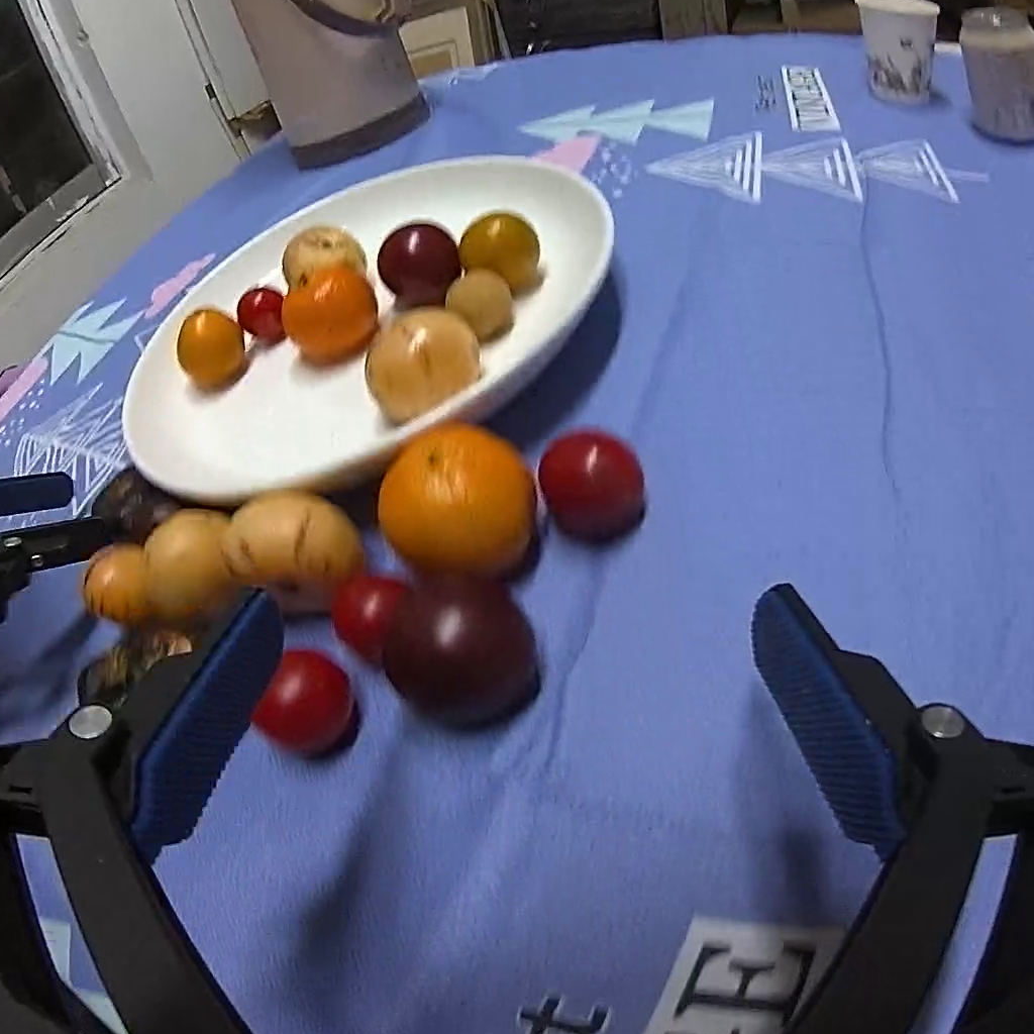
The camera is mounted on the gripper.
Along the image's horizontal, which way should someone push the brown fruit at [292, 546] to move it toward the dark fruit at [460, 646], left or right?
right
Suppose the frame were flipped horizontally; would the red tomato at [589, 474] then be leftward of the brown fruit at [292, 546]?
yes
